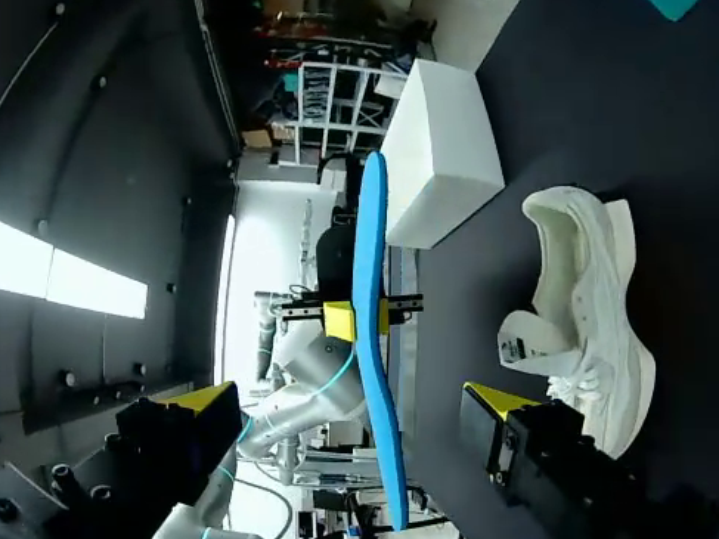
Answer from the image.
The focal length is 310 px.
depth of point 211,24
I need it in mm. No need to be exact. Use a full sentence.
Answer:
Seen from the camera, point 211,24 lies at a depth of 2515 mm.
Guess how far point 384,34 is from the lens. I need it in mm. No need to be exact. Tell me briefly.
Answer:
Point 384,34 appears at a camera distance of 2884 mm.
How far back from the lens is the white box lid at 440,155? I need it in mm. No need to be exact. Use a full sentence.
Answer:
Judging by eye, the white box lid at 440,155 is 469 mm from the camera.
